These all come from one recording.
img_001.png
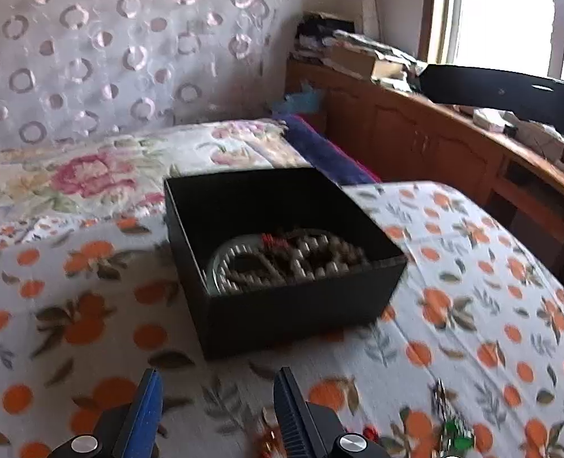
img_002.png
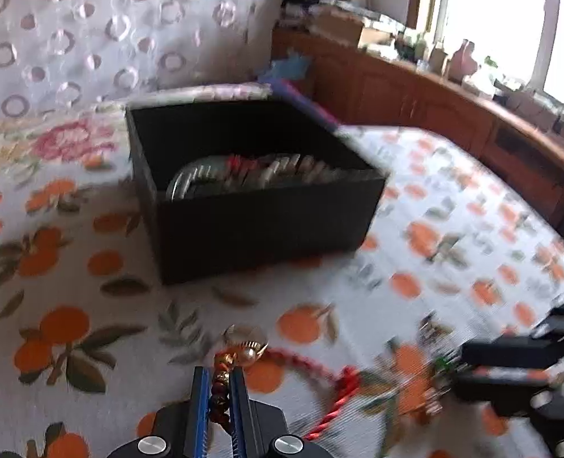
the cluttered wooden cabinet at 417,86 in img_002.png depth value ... 135 centimeters.
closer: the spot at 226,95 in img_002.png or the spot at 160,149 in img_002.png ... The spot at 160,149 in img_002.png.
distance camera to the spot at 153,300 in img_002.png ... 16 centimeters.
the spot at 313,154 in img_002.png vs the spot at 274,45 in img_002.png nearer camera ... The spot at 313,154 in img_002.png.
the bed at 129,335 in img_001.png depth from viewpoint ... 19 centimeters.
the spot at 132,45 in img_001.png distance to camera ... 163 centimeters.
